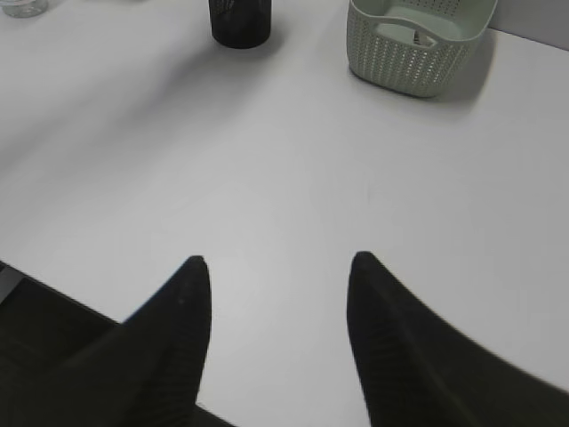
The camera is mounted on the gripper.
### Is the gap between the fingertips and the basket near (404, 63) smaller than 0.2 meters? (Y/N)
N

